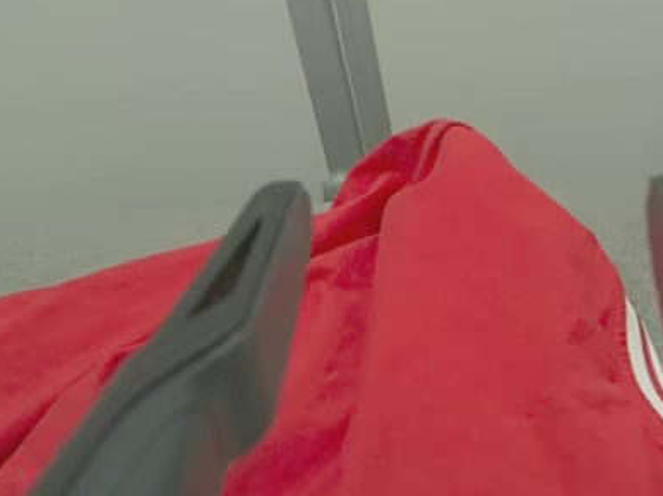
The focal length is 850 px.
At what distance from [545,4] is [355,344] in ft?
1.518

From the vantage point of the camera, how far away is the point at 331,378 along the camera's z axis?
0.322m

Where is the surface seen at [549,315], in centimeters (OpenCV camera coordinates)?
(8.1, 2.5, 30.9)

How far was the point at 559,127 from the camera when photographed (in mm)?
745

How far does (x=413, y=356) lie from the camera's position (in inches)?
11.92

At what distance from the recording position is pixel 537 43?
0.710 m

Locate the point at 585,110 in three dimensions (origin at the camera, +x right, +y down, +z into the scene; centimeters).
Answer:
(22.9, -12.2, 73.0)

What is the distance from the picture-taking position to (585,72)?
0.711 m

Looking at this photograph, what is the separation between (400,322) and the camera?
12.35 inches

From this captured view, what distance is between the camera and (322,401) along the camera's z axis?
0.314 m

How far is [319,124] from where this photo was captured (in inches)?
32.29

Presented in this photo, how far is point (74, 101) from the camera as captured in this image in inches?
34.95

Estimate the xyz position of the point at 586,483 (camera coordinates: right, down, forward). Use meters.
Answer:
(0.080, 0.073, 0.264)
